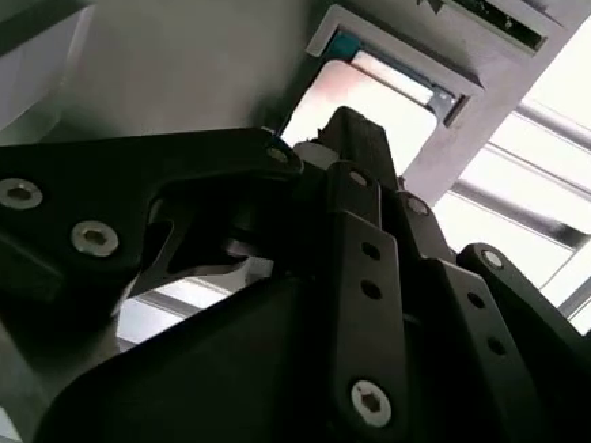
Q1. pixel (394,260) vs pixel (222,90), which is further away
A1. pixel (222,90)

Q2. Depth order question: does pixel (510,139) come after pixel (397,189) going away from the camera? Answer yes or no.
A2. yes

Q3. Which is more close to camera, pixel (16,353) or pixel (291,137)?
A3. pixel (16,353)

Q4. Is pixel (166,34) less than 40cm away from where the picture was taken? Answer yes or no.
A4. yes

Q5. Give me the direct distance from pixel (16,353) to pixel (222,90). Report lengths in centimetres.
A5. 13.6

